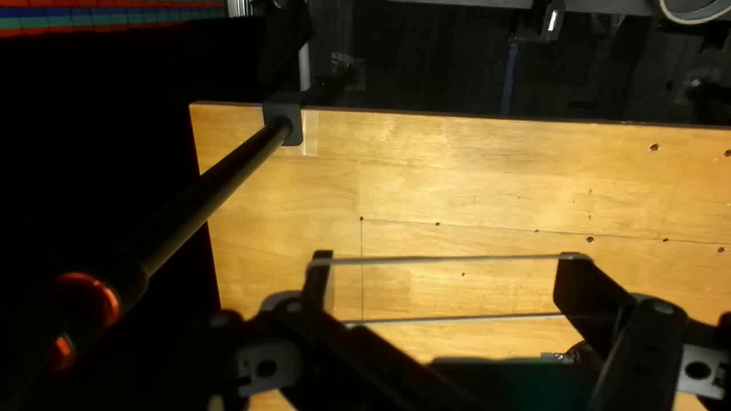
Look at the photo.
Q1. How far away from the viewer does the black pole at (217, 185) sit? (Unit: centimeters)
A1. 33.9 centimetres

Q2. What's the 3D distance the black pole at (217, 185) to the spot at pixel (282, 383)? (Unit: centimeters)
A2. 25.3 centimetres

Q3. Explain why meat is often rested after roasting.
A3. Resting lets the juices settle back through the meat so that fewer run out when it is carved.

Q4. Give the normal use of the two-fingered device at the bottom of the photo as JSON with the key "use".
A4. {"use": "grasping and holding objects"}

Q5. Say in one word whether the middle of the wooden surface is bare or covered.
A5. Bare

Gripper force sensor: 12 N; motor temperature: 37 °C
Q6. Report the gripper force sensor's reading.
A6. The gripper force sensor reads 12 N.

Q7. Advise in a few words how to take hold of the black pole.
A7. Grip firmly around its shaft.

